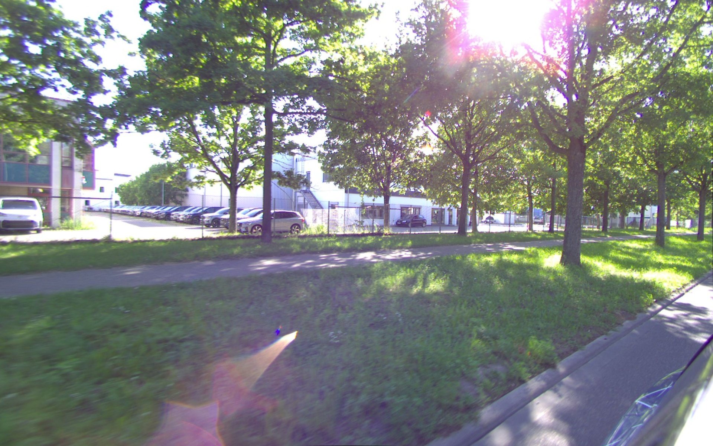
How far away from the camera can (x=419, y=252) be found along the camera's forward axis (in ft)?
41.1

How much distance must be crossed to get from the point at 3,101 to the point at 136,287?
26.4 feet

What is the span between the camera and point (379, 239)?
55.9ft

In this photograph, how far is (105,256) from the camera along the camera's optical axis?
9.06 m

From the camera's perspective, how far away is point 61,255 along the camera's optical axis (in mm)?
8864

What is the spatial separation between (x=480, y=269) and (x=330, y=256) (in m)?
4.12

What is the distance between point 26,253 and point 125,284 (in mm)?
4894

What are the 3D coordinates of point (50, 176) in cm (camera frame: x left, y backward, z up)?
(1936, -2368, 259)

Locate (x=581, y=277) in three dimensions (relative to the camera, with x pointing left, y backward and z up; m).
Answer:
(-5.49, -8.81, -1.35)

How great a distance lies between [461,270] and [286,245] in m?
5.96

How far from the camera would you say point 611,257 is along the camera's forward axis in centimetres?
1293

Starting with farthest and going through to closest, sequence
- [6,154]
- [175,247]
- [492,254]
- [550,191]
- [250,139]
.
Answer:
[550,191]
[6,154]
[250,139]
[492,254]
[175,247]

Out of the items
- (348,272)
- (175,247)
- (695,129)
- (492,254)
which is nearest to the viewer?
(348,272)

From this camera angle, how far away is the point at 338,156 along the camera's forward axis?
2295 cm

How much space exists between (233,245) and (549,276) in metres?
9.04

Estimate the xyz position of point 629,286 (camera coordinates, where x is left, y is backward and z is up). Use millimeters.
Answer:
(-5614, -7462, -1320)

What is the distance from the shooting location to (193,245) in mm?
11913

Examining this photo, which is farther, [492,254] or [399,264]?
[492,254]

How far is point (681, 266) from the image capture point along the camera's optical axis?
10722 millimetres

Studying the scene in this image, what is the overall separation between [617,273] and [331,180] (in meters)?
15.9

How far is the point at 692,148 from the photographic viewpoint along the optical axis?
1717cm

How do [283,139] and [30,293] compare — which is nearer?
[30,293]
